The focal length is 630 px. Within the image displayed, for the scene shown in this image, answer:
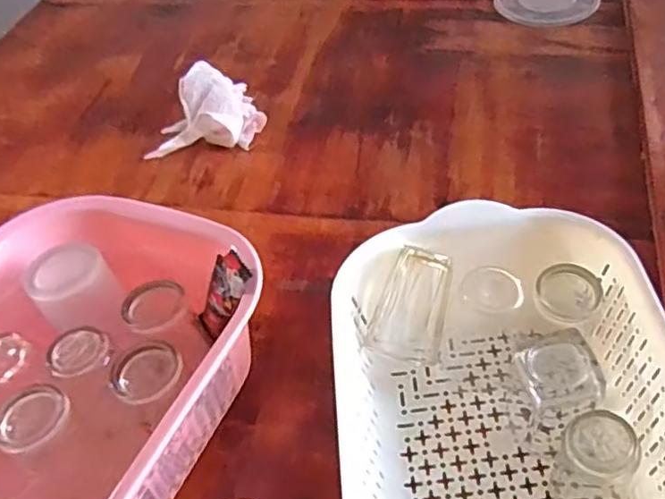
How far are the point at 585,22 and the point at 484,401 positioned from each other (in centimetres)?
59.1

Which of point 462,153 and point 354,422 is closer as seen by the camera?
point 354,422

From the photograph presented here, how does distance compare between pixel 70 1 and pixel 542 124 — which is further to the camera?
pixel 70 1

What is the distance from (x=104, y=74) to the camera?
2.972 ft

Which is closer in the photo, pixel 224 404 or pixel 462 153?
pixel 224 404

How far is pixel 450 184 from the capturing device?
25.99 inches

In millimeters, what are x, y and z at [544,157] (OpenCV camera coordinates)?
(232, -100, 666)

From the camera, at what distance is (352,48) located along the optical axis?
2.844 ft

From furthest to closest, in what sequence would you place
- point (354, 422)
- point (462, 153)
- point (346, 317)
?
point (462, 153) > point (346, 317) > point (354, 422)

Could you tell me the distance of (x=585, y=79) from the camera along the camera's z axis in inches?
29.29

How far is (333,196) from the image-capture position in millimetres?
674

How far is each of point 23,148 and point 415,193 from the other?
487 mm

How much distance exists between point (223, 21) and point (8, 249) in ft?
1.808

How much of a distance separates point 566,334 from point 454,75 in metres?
0.456

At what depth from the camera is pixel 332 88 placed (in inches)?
31.95

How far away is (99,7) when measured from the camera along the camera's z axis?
3.464 ft

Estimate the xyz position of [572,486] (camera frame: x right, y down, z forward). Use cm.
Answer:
(17.3, 17.1, 43.1)

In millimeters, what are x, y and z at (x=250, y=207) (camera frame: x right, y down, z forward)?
(-83, -44, 680)

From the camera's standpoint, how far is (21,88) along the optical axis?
2.990 ft

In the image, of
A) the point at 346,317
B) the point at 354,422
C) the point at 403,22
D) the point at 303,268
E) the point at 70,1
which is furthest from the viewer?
the point at 70,1

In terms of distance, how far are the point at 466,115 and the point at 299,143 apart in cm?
19.7

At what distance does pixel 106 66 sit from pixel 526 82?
0.570 m

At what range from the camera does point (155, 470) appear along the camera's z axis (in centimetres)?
41.9
